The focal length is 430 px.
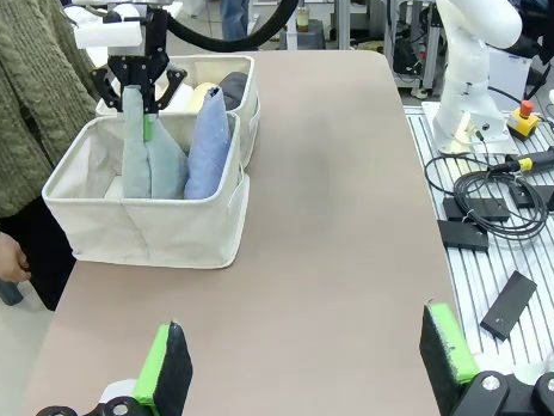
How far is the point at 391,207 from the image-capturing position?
0.72 metres

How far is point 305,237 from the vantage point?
685mm

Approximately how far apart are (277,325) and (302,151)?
0.38 m

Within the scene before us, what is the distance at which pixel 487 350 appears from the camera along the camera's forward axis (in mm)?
667

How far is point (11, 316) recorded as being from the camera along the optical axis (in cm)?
157.6

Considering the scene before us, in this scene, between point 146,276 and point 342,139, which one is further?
point 342,139

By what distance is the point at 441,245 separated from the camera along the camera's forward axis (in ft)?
2.16

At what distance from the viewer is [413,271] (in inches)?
24.63

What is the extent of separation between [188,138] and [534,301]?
0.72 metres

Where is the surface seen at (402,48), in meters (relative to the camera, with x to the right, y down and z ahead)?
(0.875, -1.090, 2.760)

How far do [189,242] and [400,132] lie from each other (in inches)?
20.16

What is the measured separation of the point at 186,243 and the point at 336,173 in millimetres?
319

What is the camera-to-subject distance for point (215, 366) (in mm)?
534

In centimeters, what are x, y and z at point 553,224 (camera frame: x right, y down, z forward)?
(63.4, 3.9, 85.2)

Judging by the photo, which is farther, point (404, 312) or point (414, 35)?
point (414, 35)

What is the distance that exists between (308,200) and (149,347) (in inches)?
14.19

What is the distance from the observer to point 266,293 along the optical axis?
61.3 cm

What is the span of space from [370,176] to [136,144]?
0.43 m

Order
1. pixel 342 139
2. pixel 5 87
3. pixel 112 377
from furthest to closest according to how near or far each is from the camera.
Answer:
pixel 342 139 → pixel 5 87 → pixel 112 377

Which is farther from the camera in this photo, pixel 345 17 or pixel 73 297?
pixel 345 17

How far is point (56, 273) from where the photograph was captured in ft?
3.03

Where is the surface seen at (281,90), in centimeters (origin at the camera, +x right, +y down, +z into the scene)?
(1.1, -28.1, 100.9)

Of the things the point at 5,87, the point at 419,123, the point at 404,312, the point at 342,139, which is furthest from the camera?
the point at 419,123
